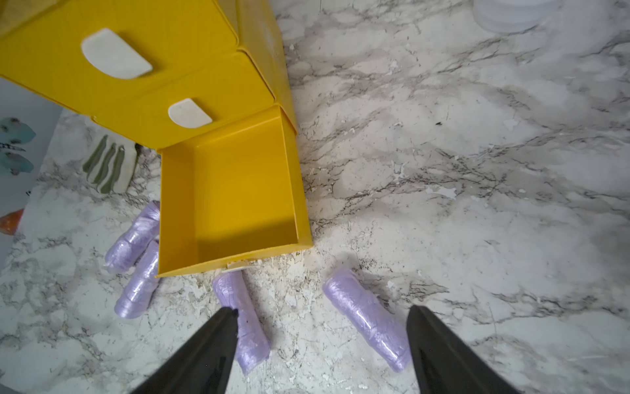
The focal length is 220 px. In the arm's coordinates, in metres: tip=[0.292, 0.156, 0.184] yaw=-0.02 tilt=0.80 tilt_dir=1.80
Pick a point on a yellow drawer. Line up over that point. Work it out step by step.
Yellow drawer: at (228, 91)
Where the gripper would land: (353, 292)
Gap right in the image ≈ -0.113 m
Gap up in the image ≈ 0.188 m
Image right, in the arm's axes = (cos(yaw), sin(yaw)) = (cos(-0.02), sin(-0.02)) = (1.000, -0.020)
Image up, in the arm's axes = (-sin(yaw), cos(yaw)) = (0.020, 1.000)
Move = gap right * image right + gap up * image up = -0.113 * (1.000, -0.020) + 0.188 * (0.020, 1.000) = (-0.109, 0.190) m
Goal = tip + move = (0.292, 0.156) + (-0.109, 0.190) = (0.183, 0.346) m
Length of the move = sqrt((-0.109)^2 + 0.190^2) = 0.219 m
Lined up before moving (within 0.02 m)? 0.219 >= 0.02, so no
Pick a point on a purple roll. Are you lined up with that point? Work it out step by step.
Purple roll: at (384, 333)
Where the gripper would land: (353, 292)
Gap right in the image ≈ 0.029 m
Gap up in the image ≈ -0.034 m
Image right, in the arm's axes = (cos(yaw), sin(yaw)) = (cos(-0.02), sin(-0.02)) = (1.000, -0.020)
Image up, in the arm's axes = (-sin(yaw), cos(yaw)) = (0.020, 1.000)
Move = gap right * image right + gap up * image up = 0.029 * (1.000, -0.020) + (-0.034) * (0.020, 1.000) = (0.028, -0.035) m
Goal = tip + move = (0.292, 0.156) + (0.028, -0.035) = (0.320, 0.121) m
Length of the move = sqrt(0.028^2 + (-0.035)^2) = 0.045 m
Lined up (within 0.02 m)? 0.045 >= 0.02, so no
